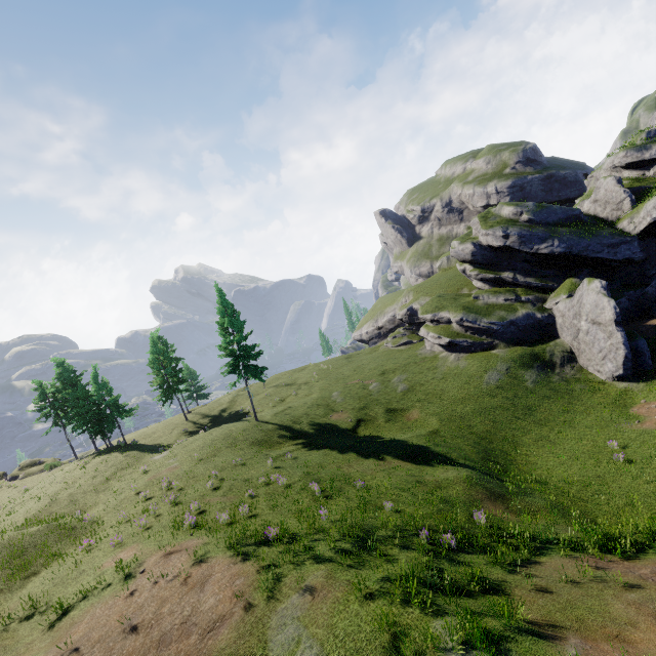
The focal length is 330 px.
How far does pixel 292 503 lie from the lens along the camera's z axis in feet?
62.4

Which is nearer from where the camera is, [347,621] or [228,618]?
[347,621]

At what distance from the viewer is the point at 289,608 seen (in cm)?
1051

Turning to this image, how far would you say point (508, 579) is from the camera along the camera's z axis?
11.3m

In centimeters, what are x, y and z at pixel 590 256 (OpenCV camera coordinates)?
(2678, -726, 3341)

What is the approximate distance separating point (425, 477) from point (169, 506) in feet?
55.2

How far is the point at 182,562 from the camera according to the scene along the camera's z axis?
47.1 ft

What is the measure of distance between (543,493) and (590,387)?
571 inches

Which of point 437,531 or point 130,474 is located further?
point 130,474

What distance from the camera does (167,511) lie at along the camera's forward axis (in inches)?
782

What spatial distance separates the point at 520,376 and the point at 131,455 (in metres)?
39.7

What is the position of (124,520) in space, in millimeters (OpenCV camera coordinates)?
(-13308, 12570, 21453)

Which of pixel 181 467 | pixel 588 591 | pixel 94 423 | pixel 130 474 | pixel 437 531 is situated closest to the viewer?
pixel 588 591

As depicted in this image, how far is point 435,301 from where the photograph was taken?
1737 inches

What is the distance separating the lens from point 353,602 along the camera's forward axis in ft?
33.0

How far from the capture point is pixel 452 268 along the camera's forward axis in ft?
185

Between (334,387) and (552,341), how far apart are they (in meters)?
24.6

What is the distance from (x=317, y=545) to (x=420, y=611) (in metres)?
5.58

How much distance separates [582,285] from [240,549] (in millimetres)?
35811

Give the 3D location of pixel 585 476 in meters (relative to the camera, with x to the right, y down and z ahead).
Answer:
(16.12, 9.26, 20.52)

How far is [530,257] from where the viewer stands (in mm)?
37469

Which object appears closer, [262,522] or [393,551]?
[393,551]

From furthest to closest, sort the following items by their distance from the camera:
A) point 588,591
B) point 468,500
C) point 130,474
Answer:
point 130,474 → point 468,500 → point 588,591
